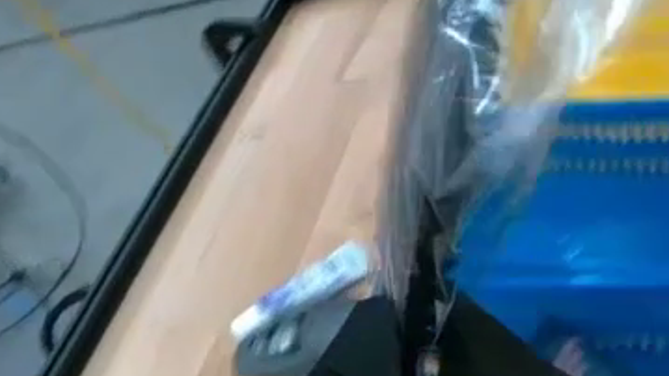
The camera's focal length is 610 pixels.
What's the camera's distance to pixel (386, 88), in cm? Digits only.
53

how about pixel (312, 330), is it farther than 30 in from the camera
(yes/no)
no

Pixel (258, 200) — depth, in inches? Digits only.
20

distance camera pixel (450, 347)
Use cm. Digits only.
9

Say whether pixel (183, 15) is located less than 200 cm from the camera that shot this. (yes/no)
no

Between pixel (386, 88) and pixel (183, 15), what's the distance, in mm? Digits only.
2906

